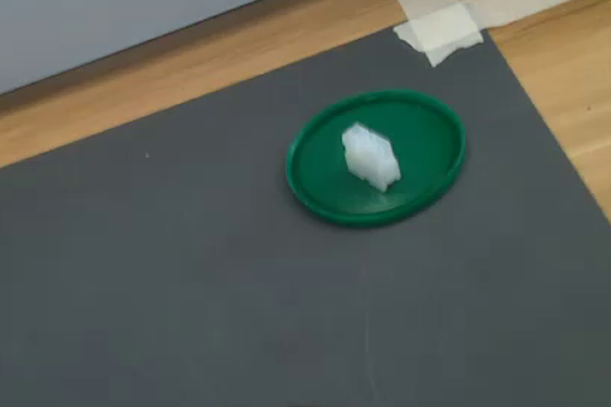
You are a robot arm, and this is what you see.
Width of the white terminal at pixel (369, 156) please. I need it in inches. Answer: 0.9 in.
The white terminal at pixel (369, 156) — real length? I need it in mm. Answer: 34 mm.
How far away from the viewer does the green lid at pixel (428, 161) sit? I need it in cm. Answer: 43.5 cm.
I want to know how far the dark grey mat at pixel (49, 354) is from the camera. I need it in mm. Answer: 434 mm.
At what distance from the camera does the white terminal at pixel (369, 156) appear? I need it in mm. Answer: 430 mm.
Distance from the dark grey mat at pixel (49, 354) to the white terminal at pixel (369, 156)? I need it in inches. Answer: 7.1 in.
